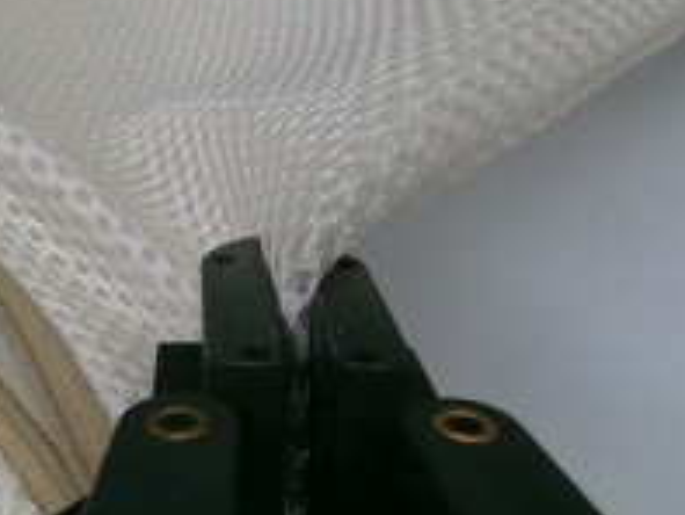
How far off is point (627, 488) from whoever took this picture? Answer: 17.5 centimeters
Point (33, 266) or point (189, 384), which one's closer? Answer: Point (189, 384)
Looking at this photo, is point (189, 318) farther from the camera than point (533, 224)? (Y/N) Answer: N
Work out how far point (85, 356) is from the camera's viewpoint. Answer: 11.5 centimeters
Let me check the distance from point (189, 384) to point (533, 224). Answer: 14.1 centimeters
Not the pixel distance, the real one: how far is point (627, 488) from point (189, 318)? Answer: 11.2 centimeters
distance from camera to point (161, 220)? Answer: 13.9 centimeters
